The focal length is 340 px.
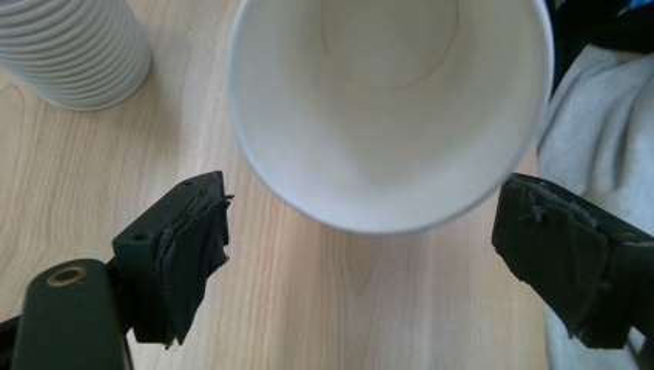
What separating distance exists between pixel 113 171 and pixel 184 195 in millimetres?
144

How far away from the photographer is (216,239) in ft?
0.295

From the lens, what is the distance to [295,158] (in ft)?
0.339

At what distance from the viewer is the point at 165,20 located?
223mm

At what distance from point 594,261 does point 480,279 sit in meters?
0.164

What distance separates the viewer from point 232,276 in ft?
0.629

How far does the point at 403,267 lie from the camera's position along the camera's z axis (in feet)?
0.683

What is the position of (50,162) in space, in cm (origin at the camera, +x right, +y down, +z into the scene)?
(-15.9, -1.3, 19.2)

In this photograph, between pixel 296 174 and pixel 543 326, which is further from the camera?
pixel 543 326

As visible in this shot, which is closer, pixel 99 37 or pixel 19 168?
pixel 99 37

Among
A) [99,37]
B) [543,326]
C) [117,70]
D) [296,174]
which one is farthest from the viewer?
[543,326]

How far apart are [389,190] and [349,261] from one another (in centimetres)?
10.8

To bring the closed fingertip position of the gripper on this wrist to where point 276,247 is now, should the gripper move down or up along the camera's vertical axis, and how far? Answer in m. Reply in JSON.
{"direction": "down", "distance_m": 0.031}

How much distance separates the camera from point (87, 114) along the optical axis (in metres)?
0.201

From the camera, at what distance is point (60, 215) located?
7.32 inches

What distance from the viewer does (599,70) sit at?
0.273 m

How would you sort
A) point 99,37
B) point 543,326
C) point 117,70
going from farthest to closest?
1. point 543,326
2. point 117,70
3. point 99,37

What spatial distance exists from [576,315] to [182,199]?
9.0 cm

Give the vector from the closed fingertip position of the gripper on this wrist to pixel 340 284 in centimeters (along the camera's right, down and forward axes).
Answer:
(-0.2, 5.3, 8.7)

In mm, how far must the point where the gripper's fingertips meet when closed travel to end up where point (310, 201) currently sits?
21

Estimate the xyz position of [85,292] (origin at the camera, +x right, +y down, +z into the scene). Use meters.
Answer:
(-0.043, 0.019, 0.059)

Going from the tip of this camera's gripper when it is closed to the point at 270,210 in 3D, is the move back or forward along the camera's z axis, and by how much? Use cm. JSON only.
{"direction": "forward", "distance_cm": 9.2}

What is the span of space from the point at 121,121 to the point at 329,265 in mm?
155

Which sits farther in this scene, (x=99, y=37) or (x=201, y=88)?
(x=201, y=88)

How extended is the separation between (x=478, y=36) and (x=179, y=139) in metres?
0.172

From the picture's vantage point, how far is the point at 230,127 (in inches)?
8.36

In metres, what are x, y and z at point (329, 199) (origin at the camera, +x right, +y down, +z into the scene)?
(0.001, 0.005, 0.101)
